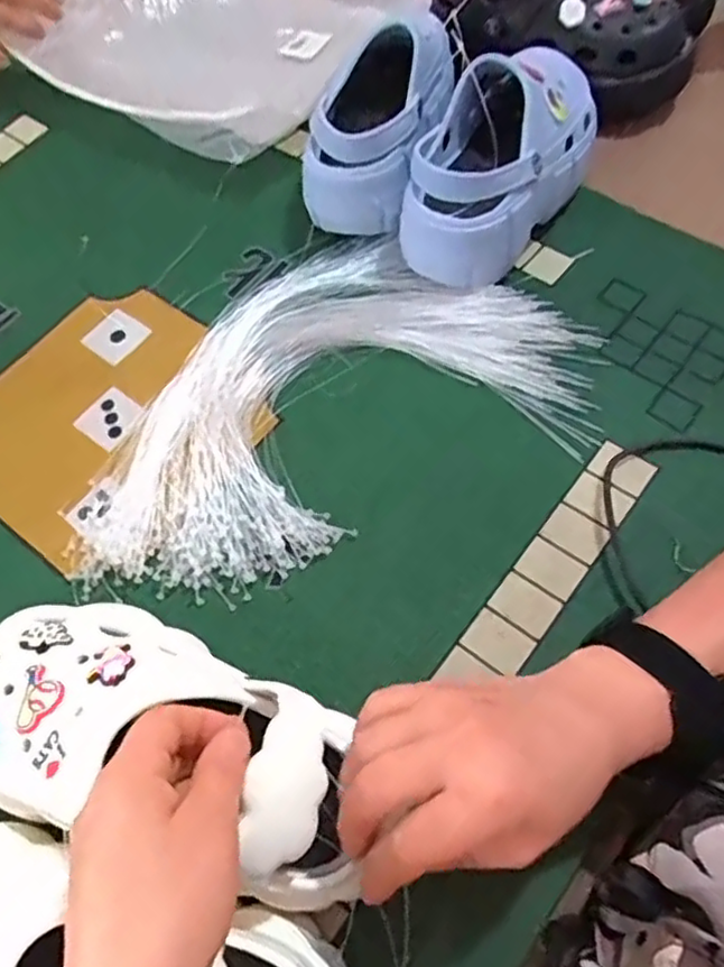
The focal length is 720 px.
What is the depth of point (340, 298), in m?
0.526
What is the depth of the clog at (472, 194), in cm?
57.4
